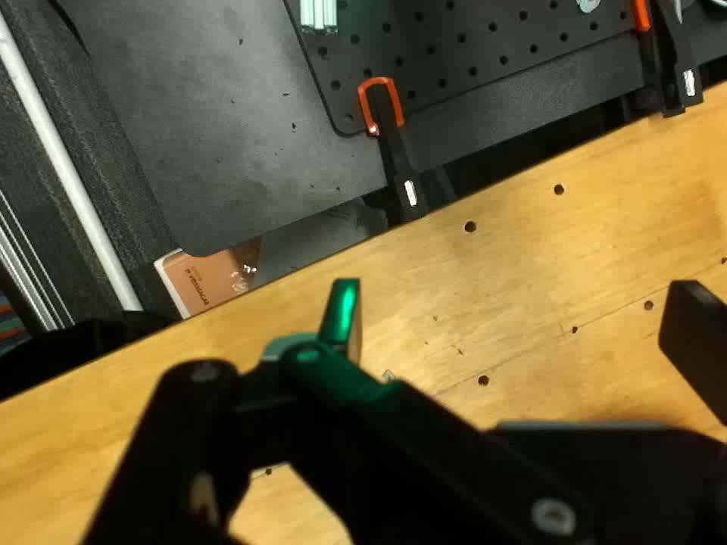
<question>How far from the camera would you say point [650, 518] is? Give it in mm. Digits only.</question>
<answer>73</answer>
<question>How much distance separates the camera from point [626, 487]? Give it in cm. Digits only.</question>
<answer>7.9</answer>
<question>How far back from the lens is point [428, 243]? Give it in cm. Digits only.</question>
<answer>47.5</answer>
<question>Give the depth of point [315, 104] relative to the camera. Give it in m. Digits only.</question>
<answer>0.471</answer>
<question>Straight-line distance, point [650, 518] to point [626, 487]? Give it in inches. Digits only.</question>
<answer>0.2</answer>
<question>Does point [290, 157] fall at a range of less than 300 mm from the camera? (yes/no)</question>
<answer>no</answer>
